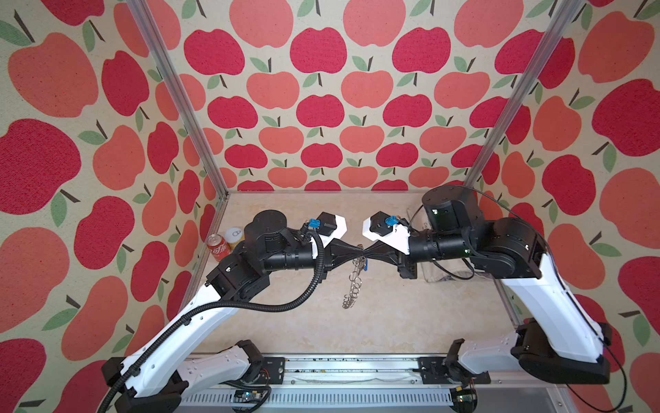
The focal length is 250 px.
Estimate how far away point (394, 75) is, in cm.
89.1
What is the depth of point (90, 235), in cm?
58.0
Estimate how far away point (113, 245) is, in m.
0.639
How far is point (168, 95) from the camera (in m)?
0.883
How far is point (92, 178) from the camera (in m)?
0.587
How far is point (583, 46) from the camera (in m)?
0.684
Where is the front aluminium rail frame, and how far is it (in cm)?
(310, 384), 73.5 cm
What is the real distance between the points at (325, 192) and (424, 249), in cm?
87.9
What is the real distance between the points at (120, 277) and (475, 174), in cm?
135.8
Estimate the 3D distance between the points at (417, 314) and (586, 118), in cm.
73.6
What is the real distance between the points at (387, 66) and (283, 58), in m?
0.357
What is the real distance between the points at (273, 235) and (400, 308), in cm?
64.6
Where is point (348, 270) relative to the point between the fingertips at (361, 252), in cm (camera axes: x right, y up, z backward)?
-2.7, -3.7, 0.0
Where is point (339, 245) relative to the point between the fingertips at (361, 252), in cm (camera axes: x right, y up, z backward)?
-4.5, 1.7, 2.5
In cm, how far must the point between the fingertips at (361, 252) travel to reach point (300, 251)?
12.9
